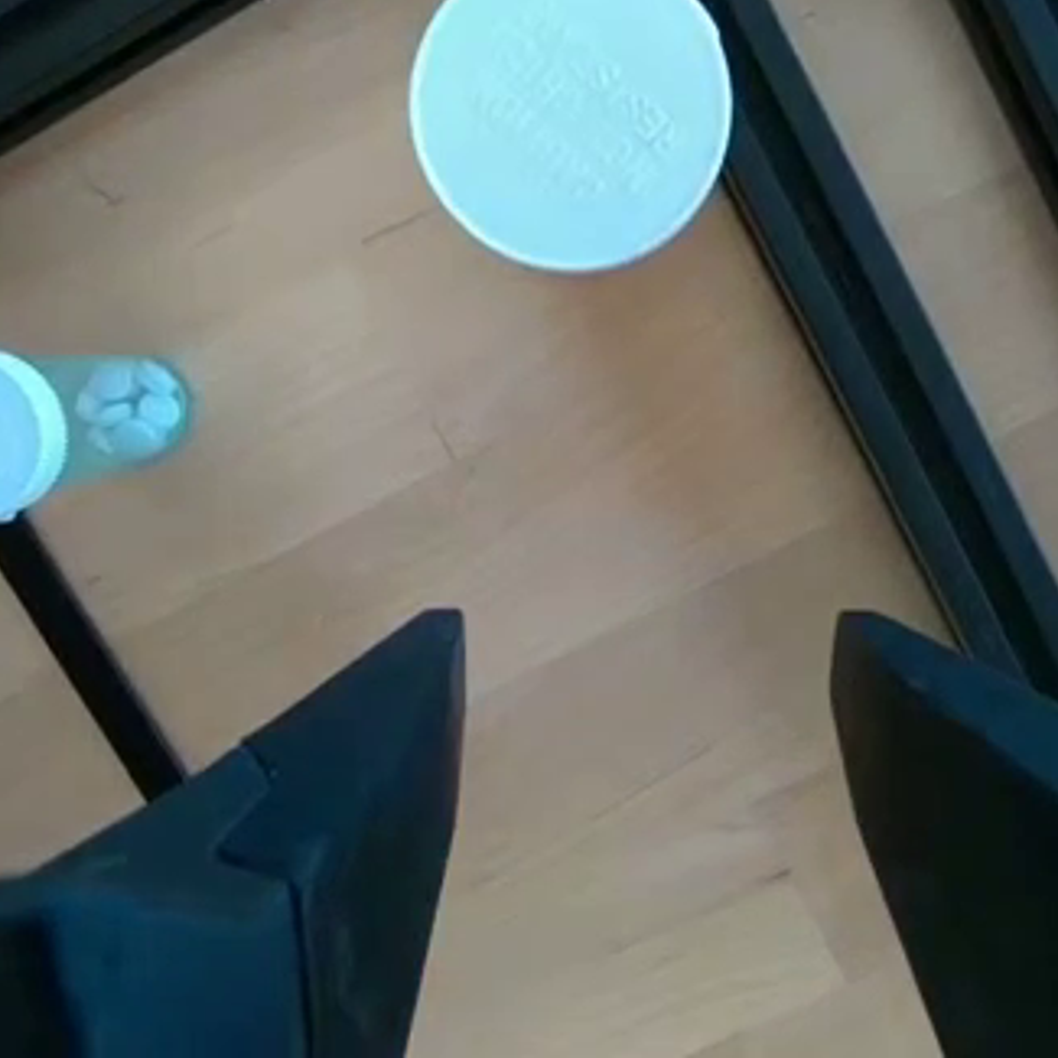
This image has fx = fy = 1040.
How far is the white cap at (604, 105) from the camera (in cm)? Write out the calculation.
Physical span: about 4.4 cm
Edges: (411, 105), (730, 105)
Span in the image = 730 - 411 = 319 px
Depth = focal length * physical span / span in the image = 1040 * 4.4 / 319 = 14.3 cm
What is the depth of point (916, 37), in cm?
20.3
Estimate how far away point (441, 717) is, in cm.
8.5
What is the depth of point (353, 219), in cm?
21.4
